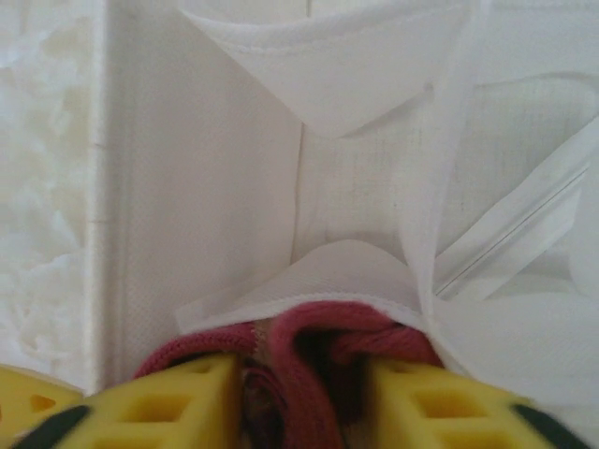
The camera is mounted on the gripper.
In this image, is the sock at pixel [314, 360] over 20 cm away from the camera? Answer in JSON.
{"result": false}
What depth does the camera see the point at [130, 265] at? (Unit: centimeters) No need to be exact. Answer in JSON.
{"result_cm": 8}
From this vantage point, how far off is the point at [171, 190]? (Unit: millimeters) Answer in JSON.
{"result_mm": 91}
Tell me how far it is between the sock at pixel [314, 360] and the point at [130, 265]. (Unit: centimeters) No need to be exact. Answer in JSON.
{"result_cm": 5}
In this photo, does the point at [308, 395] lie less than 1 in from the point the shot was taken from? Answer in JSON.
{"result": false}
